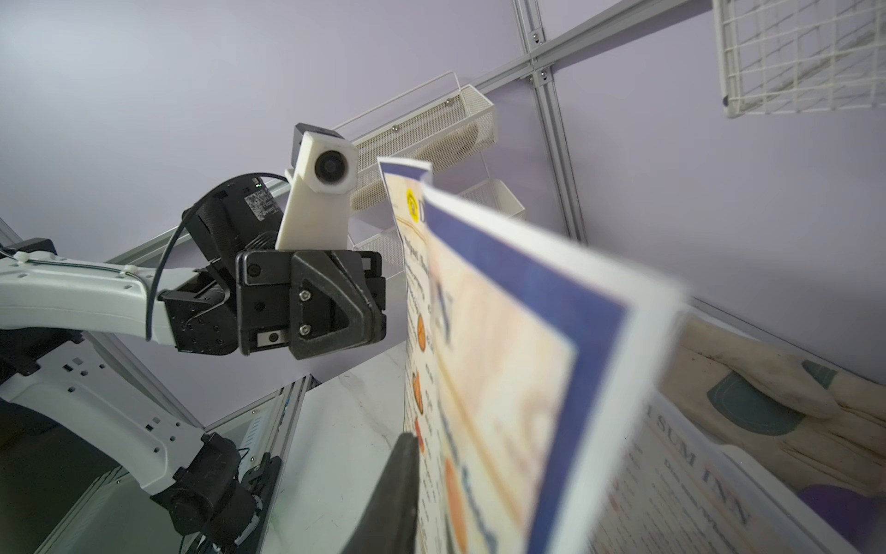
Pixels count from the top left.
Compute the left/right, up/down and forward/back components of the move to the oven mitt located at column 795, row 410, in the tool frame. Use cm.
35.1 centimetres to the right; 16.4 centimetres down; 15.6 centimetres forward
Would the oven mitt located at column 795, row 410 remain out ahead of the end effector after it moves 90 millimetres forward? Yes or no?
Yes
